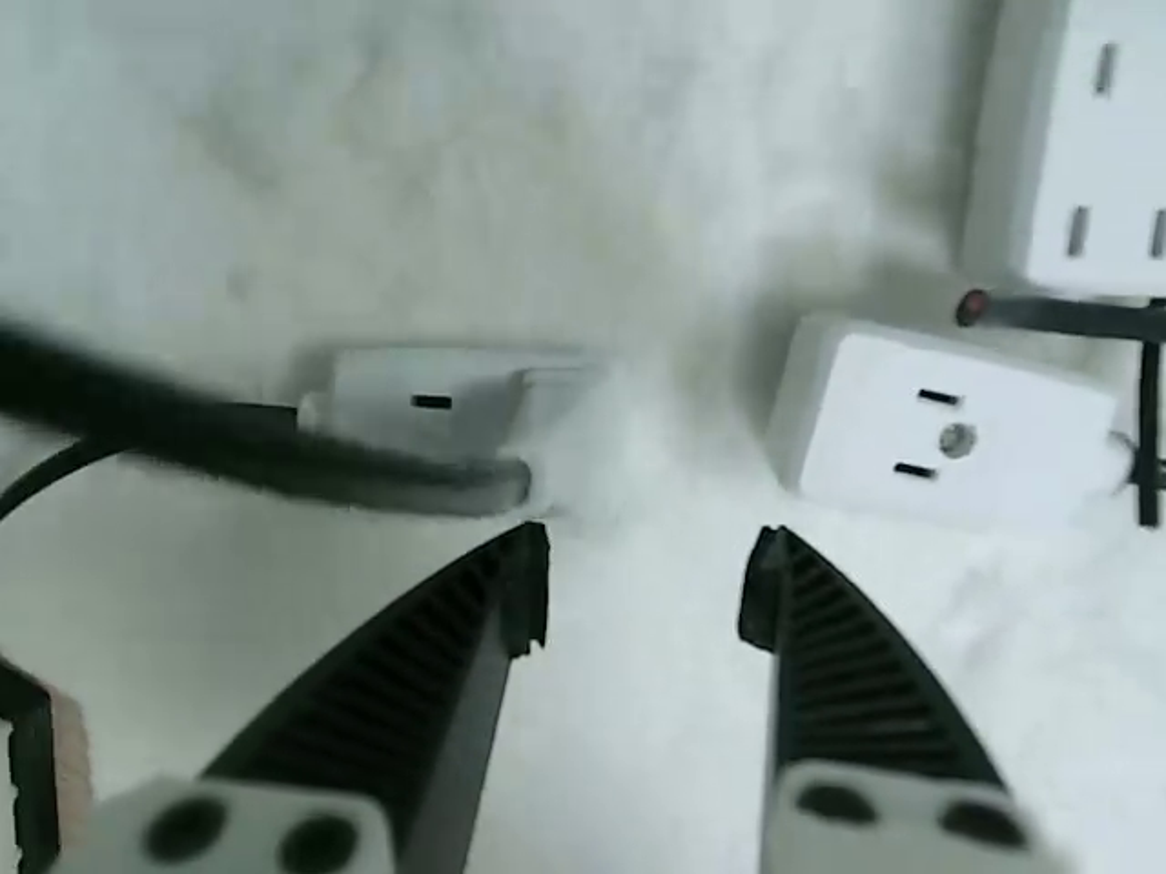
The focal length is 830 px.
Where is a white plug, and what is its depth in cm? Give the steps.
Position in the image: (900, 423)
Opposite edges: (779, 398), (1128, 473)
Span in the image = √((1128 - 779)² + (473 - 398)²) = 357 px
Real span ≈ 6.3 cm
Distance from the camera = focal length × real span / span in the image = 830 × 6.3 / 357 = 14.6 cm
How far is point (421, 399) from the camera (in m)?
0.155
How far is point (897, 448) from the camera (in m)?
0.139
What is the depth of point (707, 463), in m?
0.159
